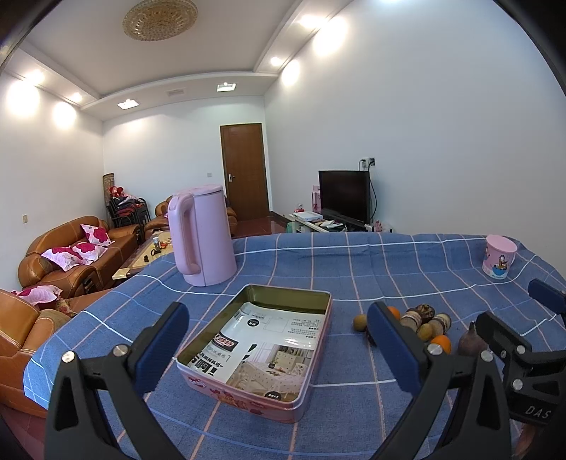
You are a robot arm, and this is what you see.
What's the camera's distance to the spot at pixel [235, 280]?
about 0.48 m

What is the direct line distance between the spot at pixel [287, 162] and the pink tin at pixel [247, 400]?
about 3.56 m

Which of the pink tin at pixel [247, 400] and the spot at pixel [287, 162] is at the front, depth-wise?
the pink tin at pixel [247, 400]

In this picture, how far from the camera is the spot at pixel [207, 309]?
about 0.37 m

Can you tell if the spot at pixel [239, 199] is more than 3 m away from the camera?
yes

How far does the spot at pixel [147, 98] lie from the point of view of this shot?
about 2.79 m

